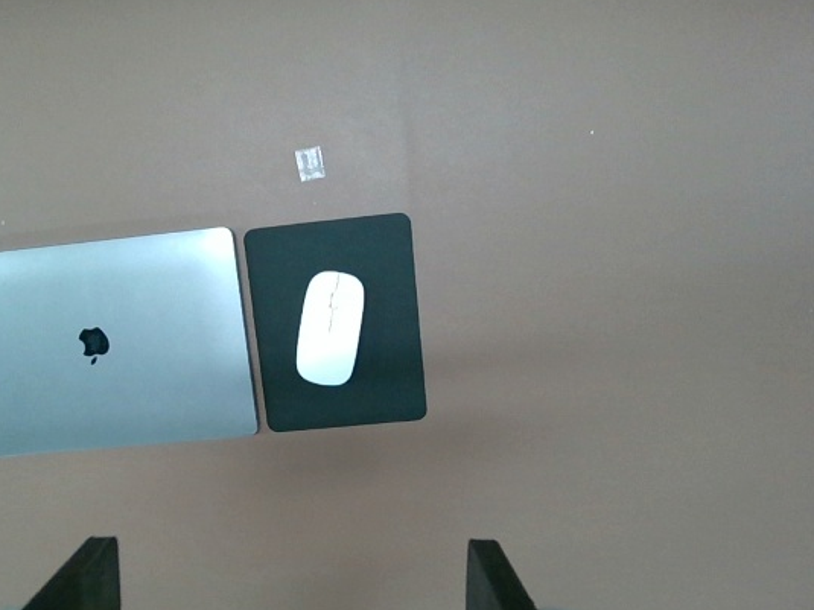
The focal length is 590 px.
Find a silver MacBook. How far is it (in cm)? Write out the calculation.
Position in the image: (105, 343)
Edges: (86, 244), (108, 446)
Size in pixels = √((108 − 86)² + (446 − 244)²) = 203 px
Real size ≈ 21.0 cm
Distance from the camera = focal length × real size ÷ size in pixels = 590 × 21.0 ÷ 203 = 61.0 cm
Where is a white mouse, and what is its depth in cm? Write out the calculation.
Position in the image: (329, 338)
Edges: (321, 383), (338, 272)
Size in pixels = √((338 − 321)² + (383 − 272)²) = 112 px
Real size ≈ 11.2 cm
Distance from the camera = focal length × real size ÷ size in pixels = 590 × 11.2 ÷ 112 = 59.0 cm
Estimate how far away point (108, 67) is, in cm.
55.8
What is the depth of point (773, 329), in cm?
56.7
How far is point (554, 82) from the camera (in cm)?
54.1
